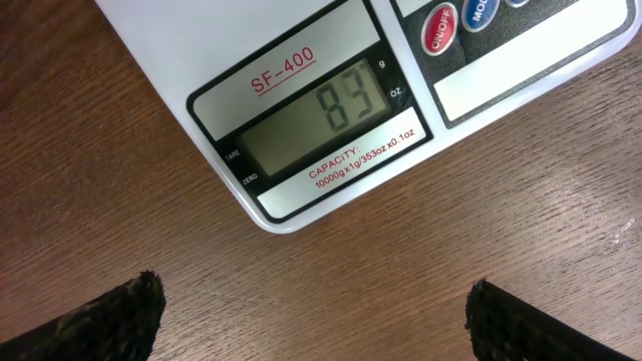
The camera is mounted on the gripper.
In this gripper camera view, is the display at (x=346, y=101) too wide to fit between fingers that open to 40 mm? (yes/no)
No.
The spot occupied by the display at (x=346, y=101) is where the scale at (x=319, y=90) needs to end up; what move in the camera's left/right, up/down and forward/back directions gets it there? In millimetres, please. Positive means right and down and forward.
(9, 3, 2)
